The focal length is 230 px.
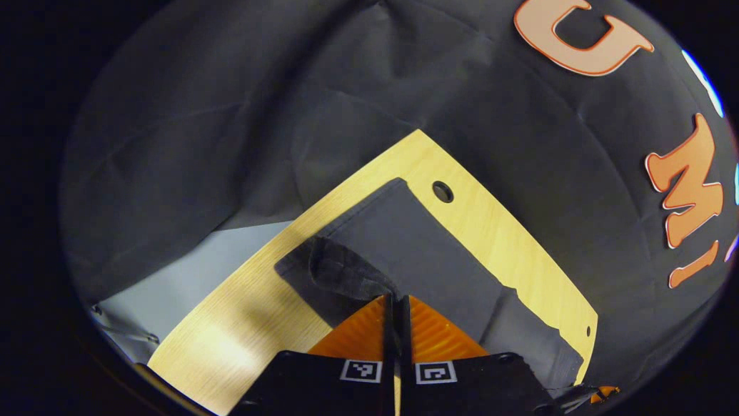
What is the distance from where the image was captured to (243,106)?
0.46m

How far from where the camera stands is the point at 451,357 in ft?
0.23

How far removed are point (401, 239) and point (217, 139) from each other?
1.764 feet

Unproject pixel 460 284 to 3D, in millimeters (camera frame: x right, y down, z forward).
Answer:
(152, 151, 348)

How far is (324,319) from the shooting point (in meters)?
0.23

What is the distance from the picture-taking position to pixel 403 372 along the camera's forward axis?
0.205 feet

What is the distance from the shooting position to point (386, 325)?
0.329ft

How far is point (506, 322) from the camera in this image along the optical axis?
1.094ft

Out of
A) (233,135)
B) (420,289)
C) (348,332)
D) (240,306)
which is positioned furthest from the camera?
(233,135)

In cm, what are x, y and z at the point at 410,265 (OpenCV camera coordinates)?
(6.0, 9.9, 32.9)

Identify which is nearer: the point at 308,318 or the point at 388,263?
the point at 308,318

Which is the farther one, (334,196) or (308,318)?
(334,196)

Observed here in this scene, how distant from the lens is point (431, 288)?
0.32 meters

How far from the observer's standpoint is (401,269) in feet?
1.05

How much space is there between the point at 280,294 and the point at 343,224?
0.452ft

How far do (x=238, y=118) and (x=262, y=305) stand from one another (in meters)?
0.52

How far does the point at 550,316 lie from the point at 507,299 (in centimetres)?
22.6
